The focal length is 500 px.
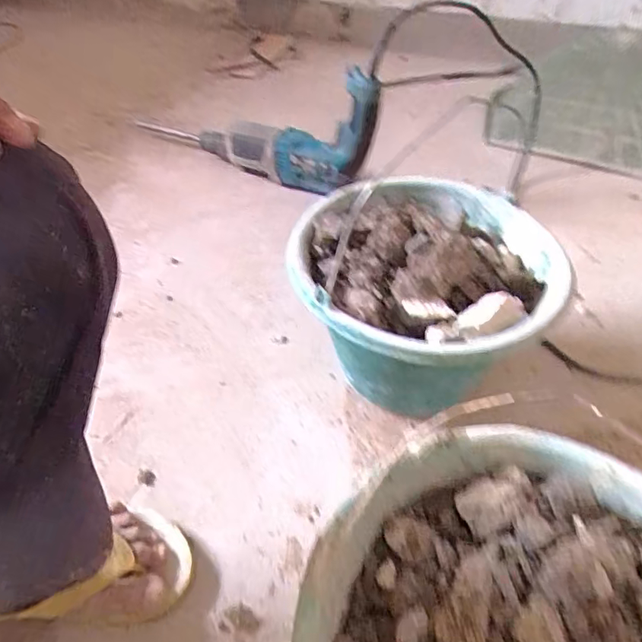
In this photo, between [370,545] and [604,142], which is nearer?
[370,545]

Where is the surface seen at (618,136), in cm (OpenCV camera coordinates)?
(57.7, -35.7, 96.2)

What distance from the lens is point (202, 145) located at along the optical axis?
100.7 cm

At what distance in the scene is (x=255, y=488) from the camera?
0.511m

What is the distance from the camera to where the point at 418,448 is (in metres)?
0.351

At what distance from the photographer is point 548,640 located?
25.9 cm

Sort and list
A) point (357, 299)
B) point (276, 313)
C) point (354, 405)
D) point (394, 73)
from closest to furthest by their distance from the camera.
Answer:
point (357, 299)
point (354, 405)
point (276, 313)
point (394, 73)

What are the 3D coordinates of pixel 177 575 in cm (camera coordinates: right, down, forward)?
(-12.6, 22.3, 43.6)

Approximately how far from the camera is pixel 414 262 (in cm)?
45.9

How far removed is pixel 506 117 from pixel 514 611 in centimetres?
95.0

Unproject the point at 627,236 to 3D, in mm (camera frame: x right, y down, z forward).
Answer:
(480, -132, 778)

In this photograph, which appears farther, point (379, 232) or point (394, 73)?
point (394, 73)

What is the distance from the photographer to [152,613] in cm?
42.6

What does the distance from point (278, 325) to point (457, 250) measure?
28.5 cm

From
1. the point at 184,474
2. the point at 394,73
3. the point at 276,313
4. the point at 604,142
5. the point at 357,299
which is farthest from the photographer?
the point at 394,73

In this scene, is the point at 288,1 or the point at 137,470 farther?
the point at 288,1

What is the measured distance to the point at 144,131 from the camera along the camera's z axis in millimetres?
1106

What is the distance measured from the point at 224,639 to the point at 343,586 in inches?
7.00

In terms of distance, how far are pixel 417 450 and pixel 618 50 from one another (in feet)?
3.547

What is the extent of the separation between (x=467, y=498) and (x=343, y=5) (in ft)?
4.865

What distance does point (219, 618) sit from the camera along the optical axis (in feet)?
1.402

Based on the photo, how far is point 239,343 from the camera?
2.128ft

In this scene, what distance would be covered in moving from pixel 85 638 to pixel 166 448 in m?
0.184
